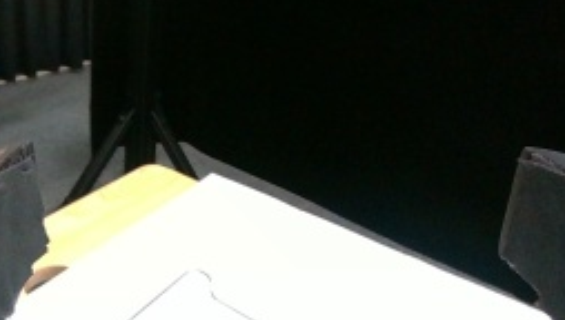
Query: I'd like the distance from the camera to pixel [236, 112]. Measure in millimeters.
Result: 1491
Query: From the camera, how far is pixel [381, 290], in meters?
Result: 0.49
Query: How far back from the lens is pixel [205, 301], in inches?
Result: 12
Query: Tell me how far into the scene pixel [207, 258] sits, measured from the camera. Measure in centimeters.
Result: 48
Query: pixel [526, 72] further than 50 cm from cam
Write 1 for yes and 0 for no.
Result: 1
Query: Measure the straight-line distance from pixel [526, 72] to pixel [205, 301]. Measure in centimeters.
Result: 103
